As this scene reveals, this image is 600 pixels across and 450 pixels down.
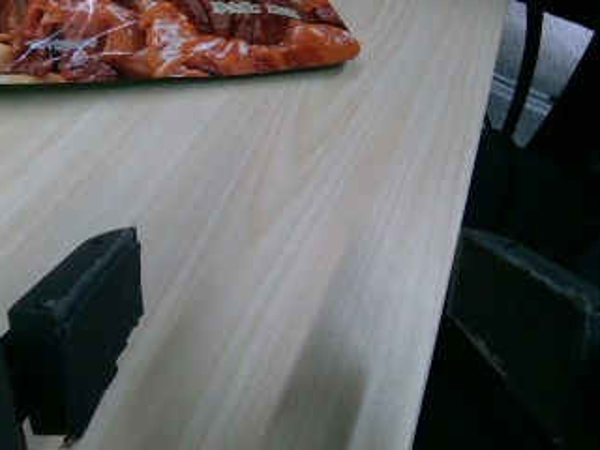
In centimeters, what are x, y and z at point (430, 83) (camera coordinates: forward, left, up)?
(20.4, -6.3, 6.9)

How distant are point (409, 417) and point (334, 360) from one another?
27 mm

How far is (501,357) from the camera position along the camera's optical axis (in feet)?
0.276

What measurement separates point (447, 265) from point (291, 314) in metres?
0.063

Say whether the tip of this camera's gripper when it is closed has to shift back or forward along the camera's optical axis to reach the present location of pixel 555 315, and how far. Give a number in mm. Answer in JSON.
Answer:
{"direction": "back", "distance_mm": 42}

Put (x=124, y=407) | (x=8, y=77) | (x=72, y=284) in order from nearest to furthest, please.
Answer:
(x=72, y=284) → (x=124, y=407) → (x=8, y=77)

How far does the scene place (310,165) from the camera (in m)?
0.163

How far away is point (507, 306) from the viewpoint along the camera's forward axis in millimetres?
83

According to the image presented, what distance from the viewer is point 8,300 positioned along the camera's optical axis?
0.112 meters

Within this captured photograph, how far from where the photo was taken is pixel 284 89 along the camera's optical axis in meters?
0.180

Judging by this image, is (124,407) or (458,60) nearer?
(124,407)

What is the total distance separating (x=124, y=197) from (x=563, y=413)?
0.130 metres

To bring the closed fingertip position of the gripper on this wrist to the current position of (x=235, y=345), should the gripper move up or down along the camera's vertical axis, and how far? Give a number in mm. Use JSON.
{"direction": "down", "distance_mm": 29}

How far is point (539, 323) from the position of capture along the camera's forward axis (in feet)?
0.246

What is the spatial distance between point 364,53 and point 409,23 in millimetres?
42

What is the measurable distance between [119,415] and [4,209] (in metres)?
0.076

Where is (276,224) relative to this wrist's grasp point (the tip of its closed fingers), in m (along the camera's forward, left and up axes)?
(0.033, 0.007, 0.008)

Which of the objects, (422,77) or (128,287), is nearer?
(128,287)

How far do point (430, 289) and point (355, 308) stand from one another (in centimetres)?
3.0

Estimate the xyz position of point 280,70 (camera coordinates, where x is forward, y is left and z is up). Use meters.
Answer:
(0.184, 0.009, 0.070)

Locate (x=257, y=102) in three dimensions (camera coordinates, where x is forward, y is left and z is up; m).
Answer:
(0.172, 0.018, 0.052)

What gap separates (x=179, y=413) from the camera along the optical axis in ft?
0.362

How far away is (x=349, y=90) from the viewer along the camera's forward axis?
0.619 feet

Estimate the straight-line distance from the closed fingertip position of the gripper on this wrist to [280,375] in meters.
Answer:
0.039

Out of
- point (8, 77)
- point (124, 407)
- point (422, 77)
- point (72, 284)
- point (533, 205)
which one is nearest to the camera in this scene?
point (72, 284)

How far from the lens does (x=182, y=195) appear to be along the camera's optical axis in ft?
0.468
